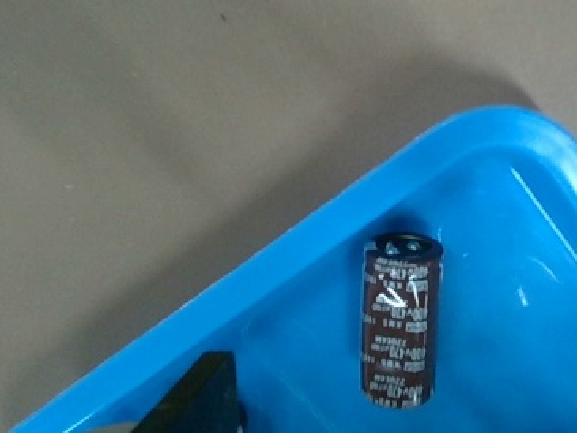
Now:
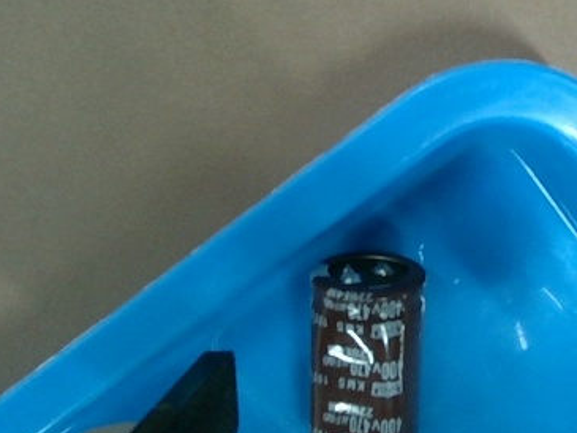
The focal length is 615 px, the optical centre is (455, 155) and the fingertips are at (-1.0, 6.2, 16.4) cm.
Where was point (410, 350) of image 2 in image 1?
[432, 302]
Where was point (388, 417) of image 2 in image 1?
[416, 347]
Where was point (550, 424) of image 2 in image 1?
[538, 362]
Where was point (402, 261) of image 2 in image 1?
[427, 240]
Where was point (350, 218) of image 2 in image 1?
[389, 212]
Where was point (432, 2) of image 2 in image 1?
[451, 55]
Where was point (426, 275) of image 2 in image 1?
[443, 250]
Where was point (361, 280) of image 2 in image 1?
[399, 252]
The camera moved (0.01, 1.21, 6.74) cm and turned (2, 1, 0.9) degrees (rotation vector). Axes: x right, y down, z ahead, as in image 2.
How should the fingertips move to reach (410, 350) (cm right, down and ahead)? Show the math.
In image 1: (432, 302)
Lens distortion: small
With the camera's turn undone = (432, 302) rotated by (-2, -1, -0.9) degrees = (423, 325)
Disparity in y = 325 − 350 = -25 px
Pixels from centre = 325 − 155 = 170 px
Depth = (focal length × move down − pixels from centre × move ahead) ÷ disparity = (615 × 1.21 − 170 × 6.74) ÷ (-25) = (744.15 − 1145.8) ÷ (-25) = -401.65 ÷ (-25) = 16.1 cm
Right of the camera = (x − centre x) × depth ÷ focal length = (410 − 455) × 16.1 ÷ 615 = -1.2 cm
Down from the camera = (y − centre y) × depth ÷ focal length = (350 − 155) × 16.1 ÷ 615 = 5.1 cm
Offset = (right, down, depth) − fingertips = (-1.2, 5.1, 16.1) − (-1.0, 6.2, 16.4) = (-0.2, -1.1, -0.3) cm
Between the fingers? maybe
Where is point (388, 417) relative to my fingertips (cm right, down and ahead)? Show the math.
In image 1: (416, 347)
Lens distortion: small
With the camera's turn undone = (416, 347) rotated by (-2, -1, -0.9) degrees = (408, 372)
Disparity in y = 372 − 417 = -45 px
Pixels from centre = 372 − 155 = 217 px
Depth = (focal length × move down − pixels from centre × move ahead) ÷ disparity = (615 × 1.21 − 217 × 6.74) ÷ (-45) = (744.15 − 1462.58) ÷ (-45) = -718.43 ÷ (-45) = 16.0 cm
Right of the camera = (x − centre x) × depth ÷ focal length = (388 − 455) × 16.0 ÷ 615 = -1.7 cm
Down from the camera = (y − centre y) × depth ÷ focal length = (417 − 155) × 16.0 ÷ 615 = 6.8 cm
Offset = (right, down, depth) − fingertips = (-1.7, 6.8, 16.0) − (-1.0, 6.2, 16.4) = (-0.7, 0.6, -0.4) cm
Between the fingers? yes
